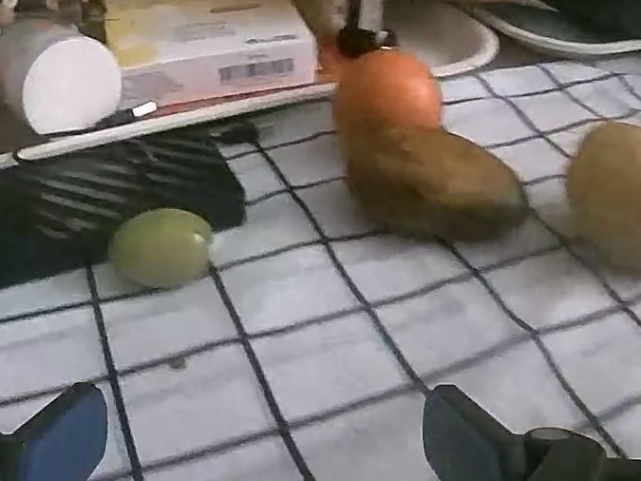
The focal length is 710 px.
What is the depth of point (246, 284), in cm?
26.2
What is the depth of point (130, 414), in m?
0.215
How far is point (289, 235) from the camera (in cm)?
28.4
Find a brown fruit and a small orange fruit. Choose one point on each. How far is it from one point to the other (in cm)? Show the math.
Brown fruit: pixel (638, 201), depth: about 23.6 cm
Small orange fruit: pixel (385, 89), depth: about 29.9 cm
Difference across the image: about 10.0 cm
Depth difference = 29.9 - 23.6 = 6.3 cm
Distance = sqrt(difference across the image^2 + depth difference^2) = sqrt(10.0^2 + 6.3^2) = 11.8 cm
